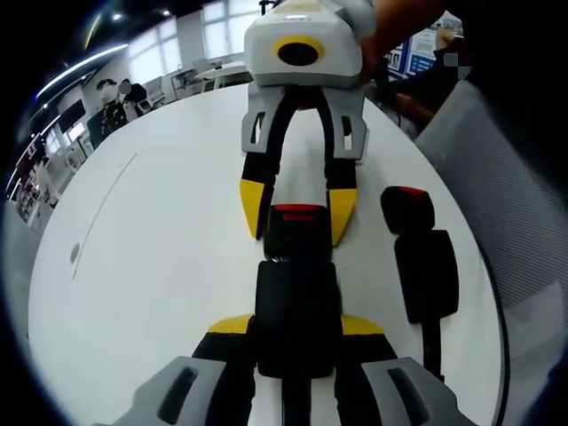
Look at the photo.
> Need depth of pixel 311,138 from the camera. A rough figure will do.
About 258 millimeters.
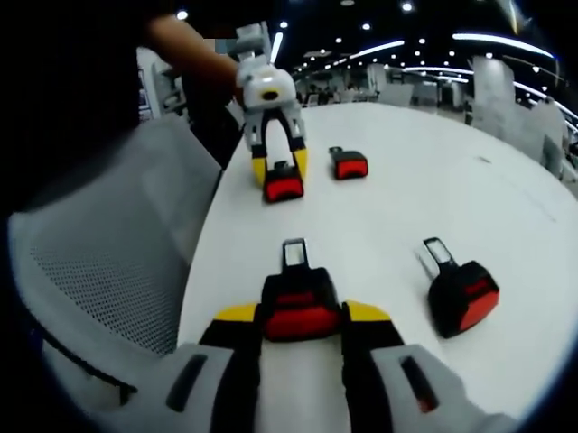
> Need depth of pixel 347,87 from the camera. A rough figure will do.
About 4656 millimeters.
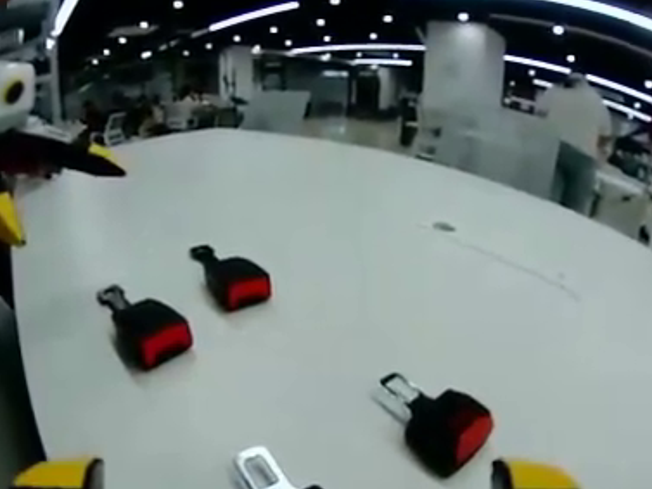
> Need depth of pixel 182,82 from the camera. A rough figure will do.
About 5482 millimeters.
